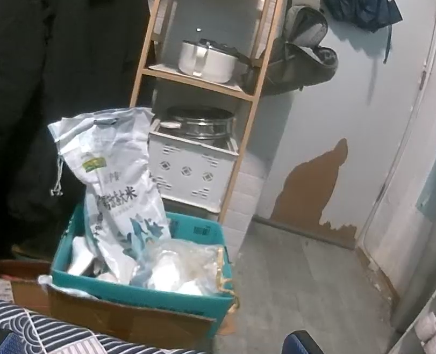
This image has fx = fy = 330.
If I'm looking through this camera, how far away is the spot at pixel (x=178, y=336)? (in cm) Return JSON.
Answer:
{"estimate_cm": 61.1}
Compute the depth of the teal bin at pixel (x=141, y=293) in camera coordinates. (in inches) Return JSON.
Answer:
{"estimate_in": 21.7}
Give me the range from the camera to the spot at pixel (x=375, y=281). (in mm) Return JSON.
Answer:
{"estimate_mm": 1595}
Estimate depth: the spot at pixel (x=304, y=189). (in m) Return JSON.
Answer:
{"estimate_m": 1.739}
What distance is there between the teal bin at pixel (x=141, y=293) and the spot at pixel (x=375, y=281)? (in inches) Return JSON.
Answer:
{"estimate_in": 58.3}
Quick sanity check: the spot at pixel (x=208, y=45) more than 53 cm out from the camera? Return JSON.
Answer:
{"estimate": true}
